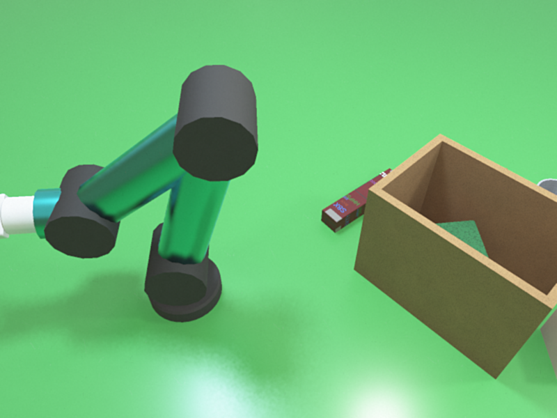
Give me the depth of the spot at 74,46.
About 150.3 centimetres.
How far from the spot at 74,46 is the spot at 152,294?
About 106.3 centimetres.
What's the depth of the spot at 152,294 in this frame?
About 79.0 centimetres.
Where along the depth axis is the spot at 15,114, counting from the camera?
About 126.2 centimetres.
